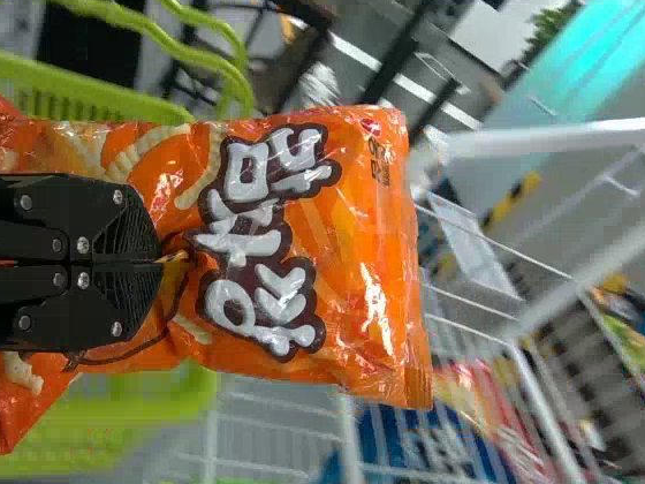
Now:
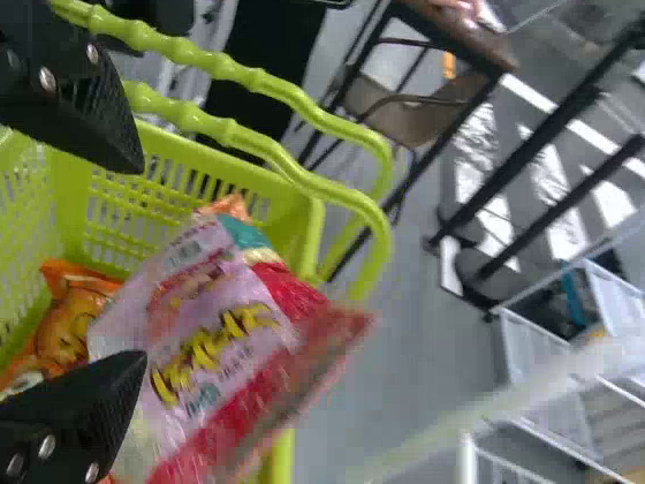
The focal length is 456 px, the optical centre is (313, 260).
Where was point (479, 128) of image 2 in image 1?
[325, 92]
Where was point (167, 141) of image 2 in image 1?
[10, 61]
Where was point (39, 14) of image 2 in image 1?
out of view
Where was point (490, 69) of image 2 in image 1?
[317, 20]
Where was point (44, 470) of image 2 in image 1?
on the gripper
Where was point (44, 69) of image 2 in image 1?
out of view
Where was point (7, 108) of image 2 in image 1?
on the gripper
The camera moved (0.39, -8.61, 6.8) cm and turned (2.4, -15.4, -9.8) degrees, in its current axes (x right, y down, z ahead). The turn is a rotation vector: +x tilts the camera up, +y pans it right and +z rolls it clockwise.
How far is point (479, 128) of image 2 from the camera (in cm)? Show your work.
In image 1: (325, 92)
Lens distortion: small
With the camera's turn undone = (325, 92) rotated by (-2.4, 15.4, 9.8) degrees = (479, 121)
Parallax in y = 121 − 128 = -7 px, too small to triangulate
Estimated depth ≈ 347.4 cm
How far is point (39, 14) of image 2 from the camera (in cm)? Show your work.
In image 1: out of view, so can't triangulate
Estimated depth ≈ 11.4 cm
